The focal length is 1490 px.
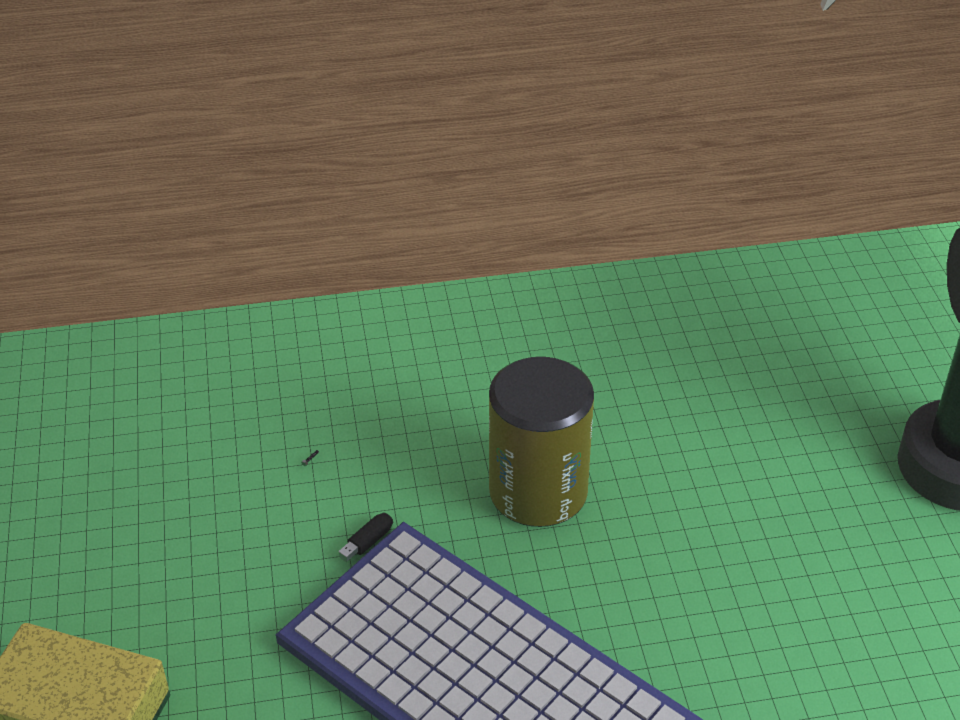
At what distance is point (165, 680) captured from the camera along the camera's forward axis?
97.9 cm

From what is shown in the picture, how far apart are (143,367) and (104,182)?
1.842m

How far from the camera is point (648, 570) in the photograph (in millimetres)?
1067

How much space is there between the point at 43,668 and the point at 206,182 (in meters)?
2.092

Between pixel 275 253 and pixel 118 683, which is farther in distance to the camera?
pixel 275 253

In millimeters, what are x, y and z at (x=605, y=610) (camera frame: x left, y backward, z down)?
(-88, -1042, 175)

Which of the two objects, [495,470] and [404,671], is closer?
[404,671]

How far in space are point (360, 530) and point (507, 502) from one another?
0.109 meters

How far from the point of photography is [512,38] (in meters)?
3.342

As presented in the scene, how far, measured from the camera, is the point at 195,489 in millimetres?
1126

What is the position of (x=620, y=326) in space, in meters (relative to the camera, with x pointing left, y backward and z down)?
(-0.118, -1.254, -0.028)

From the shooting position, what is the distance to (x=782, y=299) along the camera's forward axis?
127.8 cm

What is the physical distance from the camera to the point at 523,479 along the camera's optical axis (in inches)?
41.69

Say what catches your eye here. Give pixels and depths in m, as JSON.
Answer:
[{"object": "plug", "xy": [366, 536], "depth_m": 1.075}]

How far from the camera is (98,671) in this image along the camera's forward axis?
96.1 cm

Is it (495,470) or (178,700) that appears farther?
(495,470)

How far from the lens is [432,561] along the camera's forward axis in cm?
105.3

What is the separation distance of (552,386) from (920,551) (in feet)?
0.969
